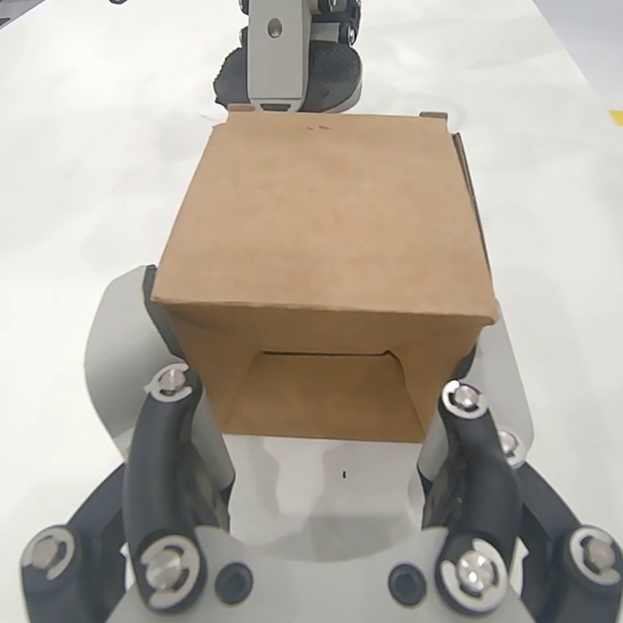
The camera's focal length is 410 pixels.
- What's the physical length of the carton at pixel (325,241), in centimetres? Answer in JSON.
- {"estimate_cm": 11}
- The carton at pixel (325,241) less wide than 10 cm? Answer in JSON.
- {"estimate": true}
